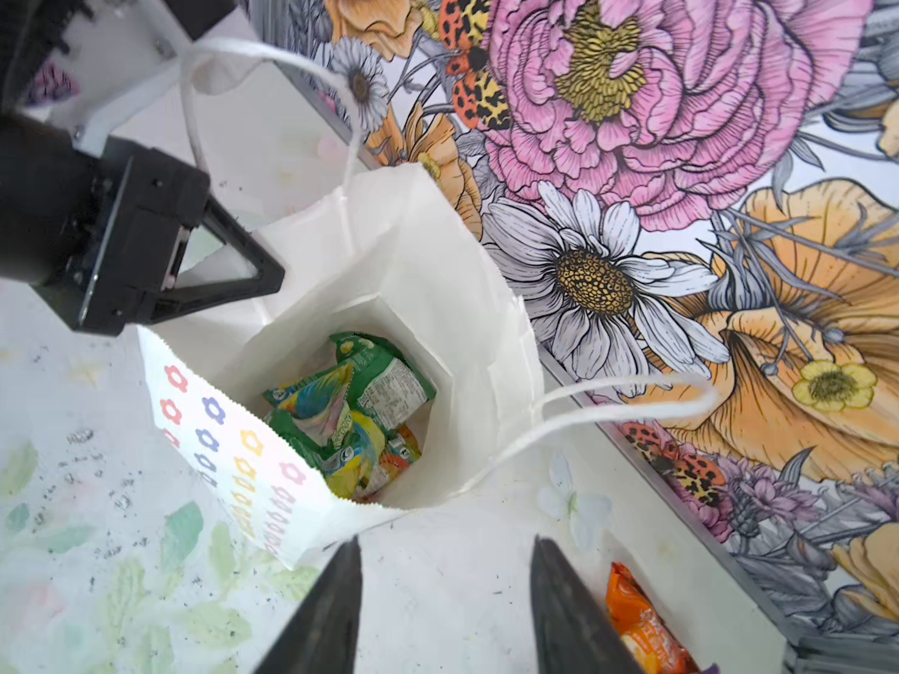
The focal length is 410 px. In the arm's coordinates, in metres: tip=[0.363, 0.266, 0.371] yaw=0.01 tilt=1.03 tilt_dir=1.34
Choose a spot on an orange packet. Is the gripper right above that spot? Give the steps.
Orange packet: at (647, 637)
Going straight down, the gripper lands at: (304, 576)
Gap right in the image: about 0.323 m
Gap up in the image: about -0.051 m
Image right, in the arm's axes = (cos(yaw), sin(yaw)) = (cos(0.01), sin(0.01)) = (1.000, 0.010)
Image up, in the arm's axes = (-sin(yaw), cos(yaw)) = (-0.010, 1.000)
Move = gap right * image right + gap up * image up = 0.323 * (1.000, 0.010) + (-0.051) * (-0.010, 1.000) = (0.324, -0.048) m
Target = tip + move = (0.363, 0.266) + (0.324, -0.048) = (0.687, 0.218) m
Length of the move = sqrt(0.324^2 + (-0.048)^2) = 0.328 m
Lined up (within 0.02 m)? 0.328 >= 0.02, so no
